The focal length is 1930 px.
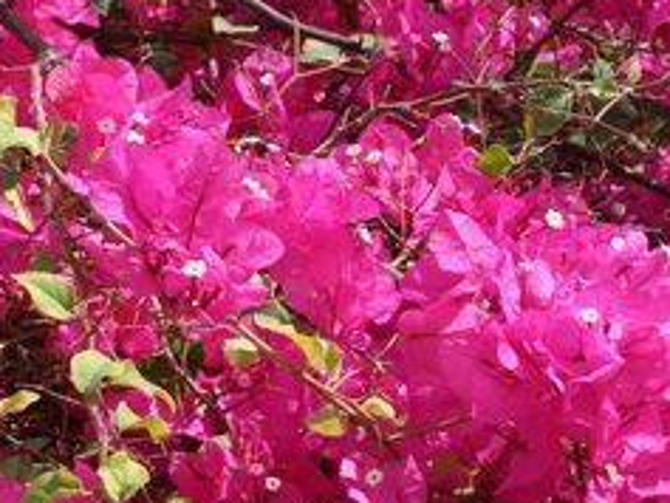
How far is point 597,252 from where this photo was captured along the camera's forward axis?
38.9 inches

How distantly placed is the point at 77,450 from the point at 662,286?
1.11ft

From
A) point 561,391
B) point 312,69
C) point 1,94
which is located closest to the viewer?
point 561,391

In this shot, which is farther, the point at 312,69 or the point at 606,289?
the point at 312,69

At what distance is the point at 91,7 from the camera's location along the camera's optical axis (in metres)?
1.47

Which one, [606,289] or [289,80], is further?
[289,80]

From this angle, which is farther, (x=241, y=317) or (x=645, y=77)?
(x=645, y=77)

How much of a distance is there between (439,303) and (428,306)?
2 centimetres

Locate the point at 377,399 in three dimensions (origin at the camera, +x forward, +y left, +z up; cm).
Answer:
(95, -2, -7)

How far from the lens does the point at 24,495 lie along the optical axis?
874 mm

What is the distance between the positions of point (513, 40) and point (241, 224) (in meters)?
0.59

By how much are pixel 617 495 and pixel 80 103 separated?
1.16ft

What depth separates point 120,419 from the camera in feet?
3.01

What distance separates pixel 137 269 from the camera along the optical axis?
92 centimetres

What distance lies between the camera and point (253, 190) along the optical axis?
0.96 metres

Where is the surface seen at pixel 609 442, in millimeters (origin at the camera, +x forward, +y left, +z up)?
(912, -127, -89)

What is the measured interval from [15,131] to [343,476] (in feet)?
0.79

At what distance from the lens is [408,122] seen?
137 centimetres

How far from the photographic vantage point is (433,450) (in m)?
0.99

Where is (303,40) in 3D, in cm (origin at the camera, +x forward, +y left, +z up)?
(140, 2, 15)

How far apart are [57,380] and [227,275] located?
205 mm

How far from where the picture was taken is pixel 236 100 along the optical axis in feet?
4.42

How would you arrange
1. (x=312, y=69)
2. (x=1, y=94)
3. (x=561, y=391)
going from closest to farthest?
(x=561, y=391), (x=1, y=94), (x=312, y=69)
